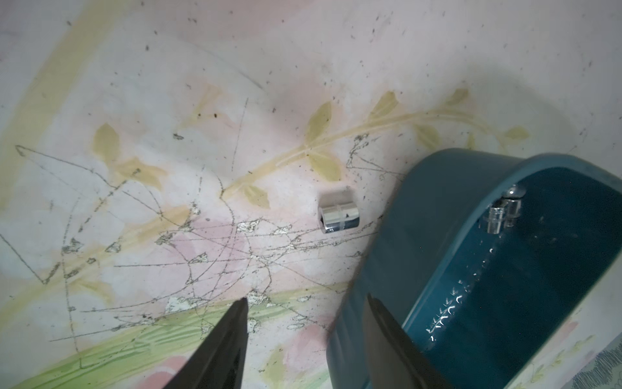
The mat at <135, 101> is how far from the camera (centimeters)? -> 11.0 centimeters.
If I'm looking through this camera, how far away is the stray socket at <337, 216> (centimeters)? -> 16.5 centimeters.
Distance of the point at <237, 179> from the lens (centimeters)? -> 13.7 centimeters.
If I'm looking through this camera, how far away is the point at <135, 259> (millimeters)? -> 139 millimeters.
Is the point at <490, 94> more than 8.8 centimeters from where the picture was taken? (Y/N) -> Y.
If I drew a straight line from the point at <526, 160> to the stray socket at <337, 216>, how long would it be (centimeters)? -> 10.6 centimeters.
